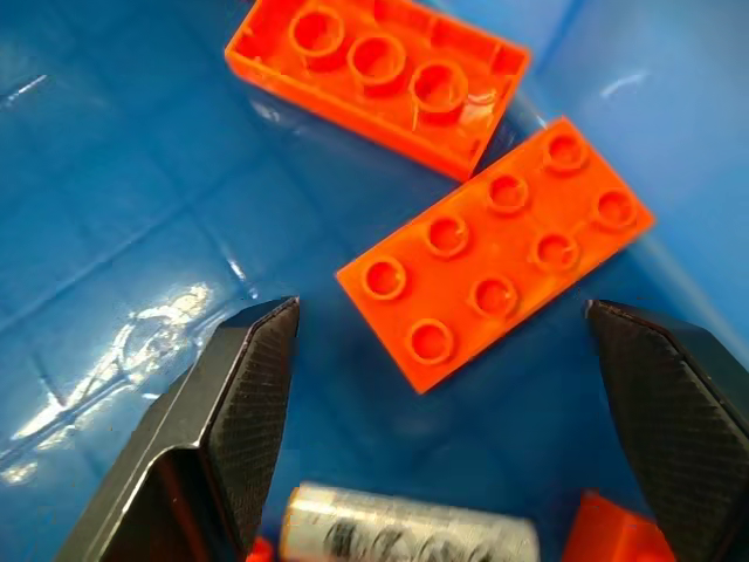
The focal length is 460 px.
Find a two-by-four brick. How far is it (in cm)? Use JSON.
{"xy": [496, 252], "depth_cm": 9.4}
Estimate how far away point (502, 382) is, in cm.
9.9
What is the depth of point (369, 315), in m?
0.093
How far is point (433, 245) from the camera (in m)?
0.094
